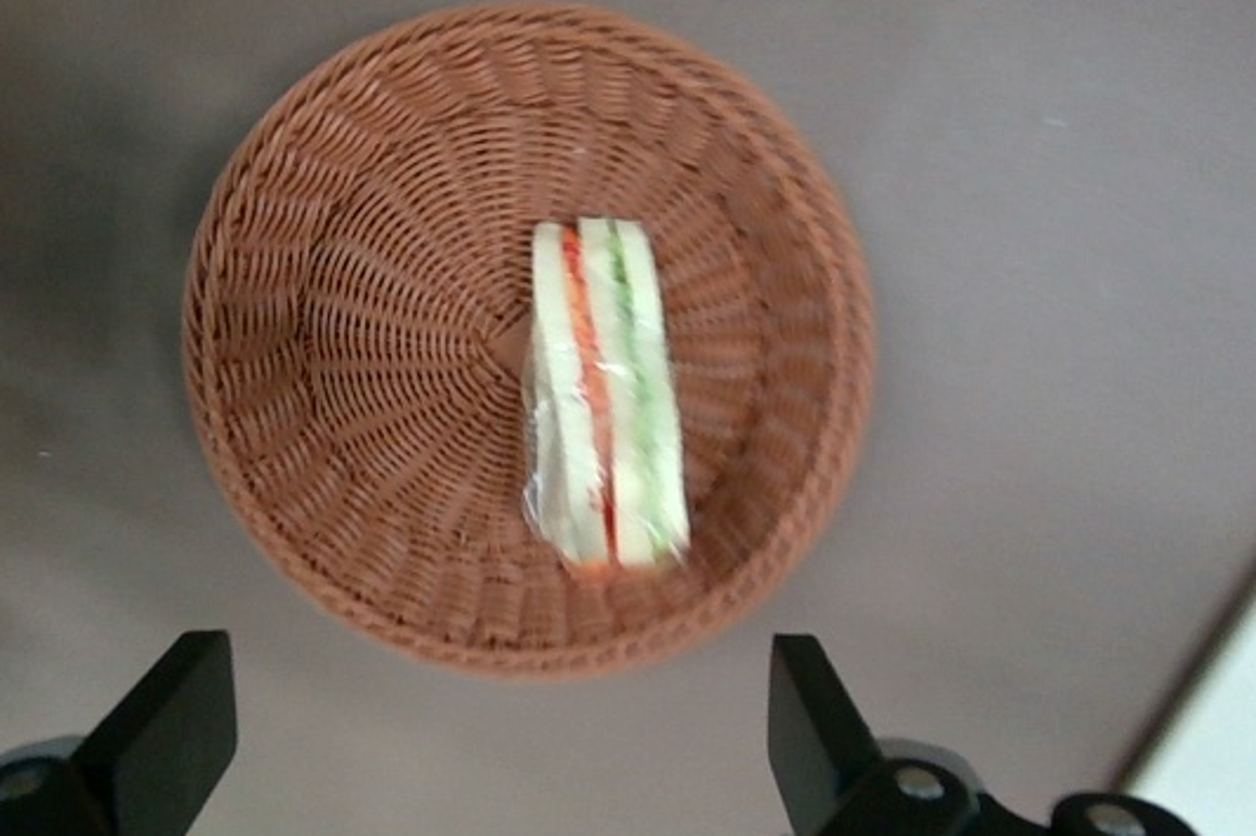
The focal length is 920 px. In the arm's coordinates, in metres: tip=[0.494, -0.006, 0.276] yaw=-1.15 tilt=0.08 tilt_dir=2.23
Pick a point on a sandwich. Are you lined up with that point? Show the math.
Sandwich: pixel (609, 394)
Going straight down, the gripper lands at: (577, 403)
Offset right in the image ~ 0.012 m
Offset up in the image ~ 0.002 m
Image right, in the arm's axes = (cos(yaw), sin(yaw)) = (cos(-1.15), sin(-1.15)) = (0.408, -0.913)
Image up, in the arm's axes = (-sin(yaw), cos(yaw)) = (0.913, 0.408)
Move = offset right * image right + offset up * image up = 0.012 * (0.408, -0.913) + 0.002 * (0.913, 0.408) = (0.007, -0.010) m
Goal = tip + move = (0.494, -0.006) + (0.007, -0.010) = (0.501, -0.016) m
Length of the move = sqrt(0.007**2 + (-0.010)**2) = 0.012 m
Lined up (within 0.02 m)? 0.012 < 0.02, so yes
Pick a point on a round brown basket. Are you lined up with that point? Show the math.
Round brown basket: pixel (345, 366)
Going straight down, the gripper lands at: (577, 403)
Offset right in the image ~ -0.115 m
Offset up in the image ~ -0.003 m
Image right, in the arm's axes = (cos(yaw), sin(yaw)) = (cos(-1.15), sin(-1.15)) = (0.408, -0.913)
Image up, in the arm's axes = (-sin(yaw), cos(yaw)) = (0.913, 0.408)
Move = offset right * image right + offset up * image up = -0.115 * (0.408, -0.913) + (-0.003) * (0.913, 0.408) = (-0.050, 0.104) m
Goal = tip + move = (0.494, -0.006) + (-0.050, 0.104) = (0.444, 0.098) m
Length of the move = sqrt((-0.050)**2 + 0.104**2) = 0.115 m
Lined up (within 0.02 m)? 0.115 >= 0.02, so no
